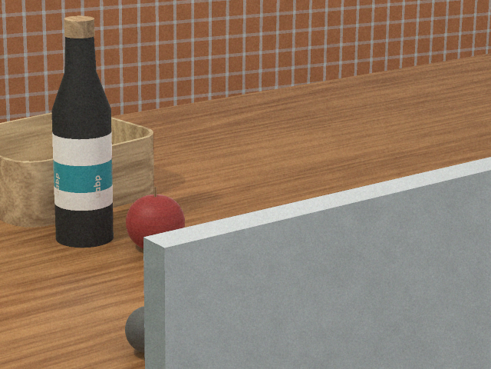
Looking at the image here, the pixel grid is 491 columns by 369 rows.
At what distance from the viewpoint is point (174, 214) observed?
1.35 m

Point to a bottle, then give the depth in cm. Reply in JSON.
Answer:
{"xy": [82, 144], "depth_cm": 134.0}

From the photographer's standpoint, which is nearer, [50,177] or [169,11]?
[50,177]

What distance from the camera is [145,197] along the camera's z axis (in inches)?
53.40

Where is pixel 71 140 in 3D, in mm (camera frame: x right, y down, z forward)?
(-174, -44, 1339)

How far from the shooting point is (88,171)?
4.429 feet

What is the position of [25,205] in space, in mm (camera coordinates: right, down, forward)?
(-234, 22, 1425)

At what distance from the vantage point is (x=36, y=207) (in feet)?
4.68

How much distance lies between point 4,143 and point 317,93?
2.007ft

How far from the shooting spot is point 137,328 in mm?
1110

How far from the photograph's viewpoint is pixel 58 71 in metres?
3.98

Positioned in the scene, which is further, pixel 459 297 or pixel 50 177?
pixel 50 177

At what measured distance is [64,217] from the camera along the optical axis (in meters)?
1.37

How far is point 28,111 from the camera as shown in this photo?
396.7cm

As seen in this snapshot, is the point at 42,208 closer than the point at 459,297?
No

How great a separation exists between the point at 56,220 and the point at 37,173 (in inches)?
2.50

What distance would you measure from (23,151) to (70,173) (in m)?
0.26

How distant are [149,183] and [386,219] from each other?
77.1 centimetres
